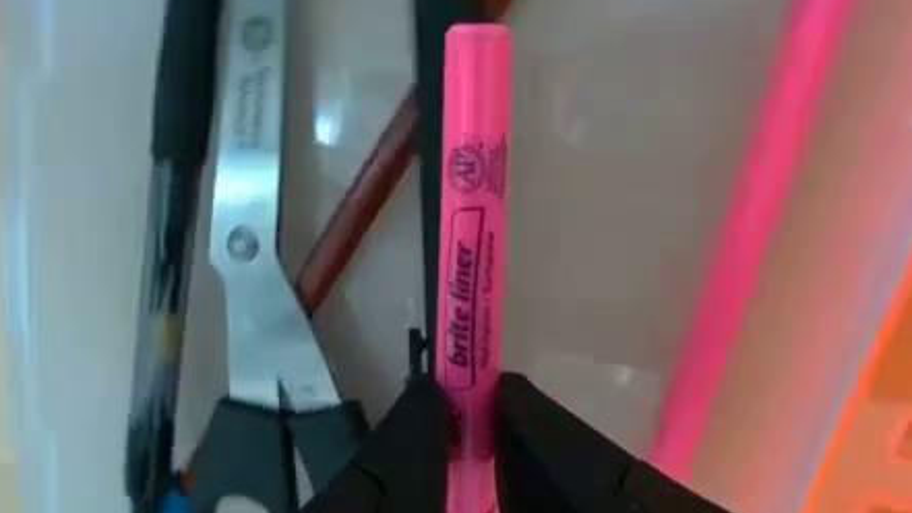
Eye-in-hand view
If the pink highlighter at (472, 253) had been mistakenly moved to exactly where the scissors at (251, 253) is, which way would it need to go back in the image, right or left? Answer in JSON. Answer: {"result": "right"}
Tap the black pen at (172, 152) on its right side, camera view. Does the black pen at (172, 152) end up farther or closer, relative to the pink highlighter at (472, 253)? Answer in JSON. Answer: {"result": "farther"}
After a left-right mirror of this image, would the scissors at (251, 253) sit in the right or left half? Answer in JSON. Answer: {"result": "right"}
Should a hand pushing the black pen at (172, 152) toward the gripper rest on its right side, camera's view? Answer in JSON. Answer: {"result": "no"}
